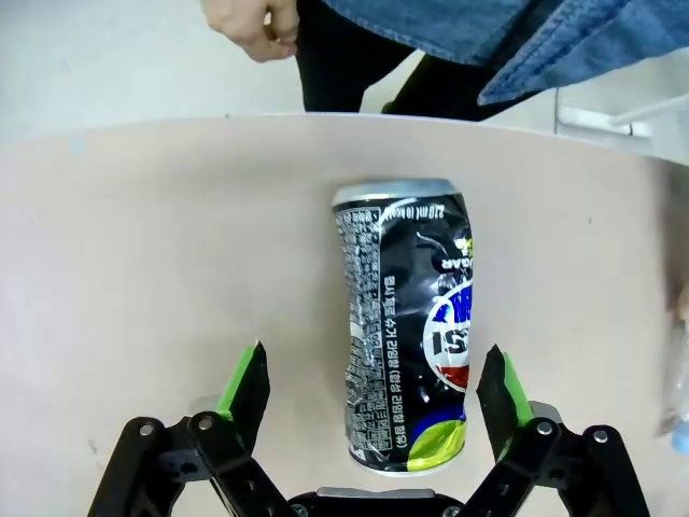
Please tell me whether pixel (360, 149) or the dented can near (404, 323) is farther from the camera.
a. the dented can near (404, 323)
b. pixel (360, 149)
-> b
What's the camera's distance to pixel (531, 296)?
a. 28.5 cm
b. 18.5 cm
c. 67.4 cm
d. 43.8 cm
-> b
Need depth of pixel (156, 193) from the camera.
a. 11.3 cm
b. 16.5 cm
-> b
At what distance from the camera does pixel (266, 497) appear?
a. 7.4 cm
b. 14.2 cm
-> a
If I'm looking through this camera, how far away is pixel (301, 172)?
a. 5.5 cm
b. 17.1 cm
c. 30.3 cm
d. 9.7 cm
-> b
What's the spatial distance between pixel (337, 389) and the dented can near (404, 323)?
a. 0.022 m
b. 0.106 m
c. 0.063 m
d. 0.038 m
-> c
